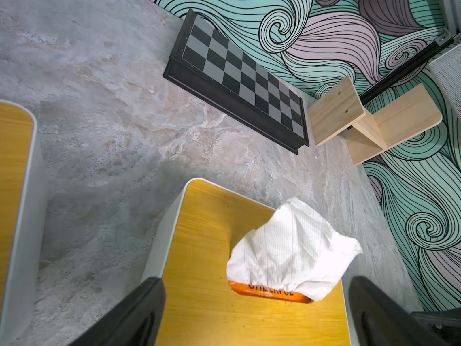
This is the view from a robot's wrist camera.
How far do the arm's fingertips sit from the lid at column 205, row 239?
=> 7.3 cm.
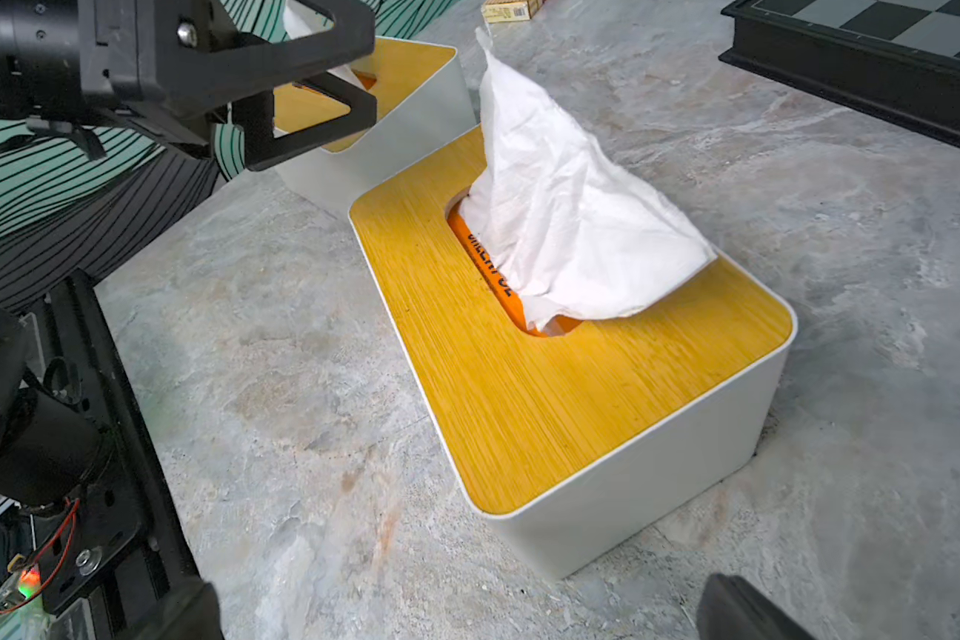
How far do the arm's fingertips sit from the box at column 574, row 404?
=> 9.7 cm.
